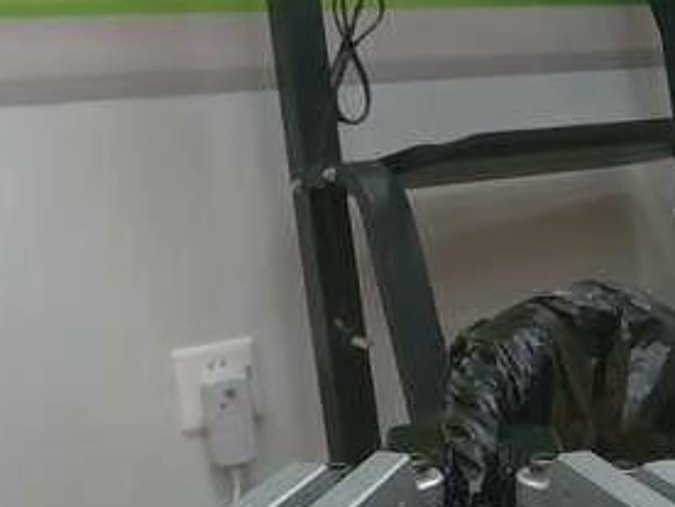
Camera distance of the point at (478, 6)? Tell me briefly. The point at (478, 6) lies at roughly 114.7 centimetres from the camera.
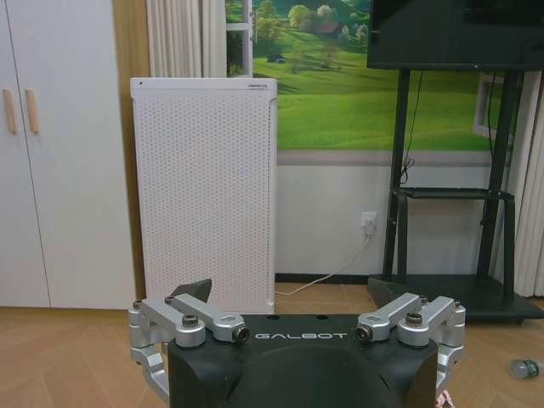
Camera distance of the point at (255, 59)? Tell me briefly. The point at (255, 59) lies at roughly 170.7 centimetres from the camera.
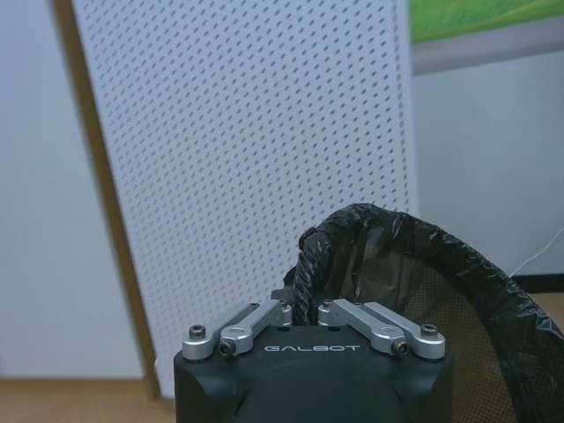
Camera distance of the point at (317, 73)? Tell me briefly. The point at (317, 73) lies at roughly 57.1 centimetres from the camera.
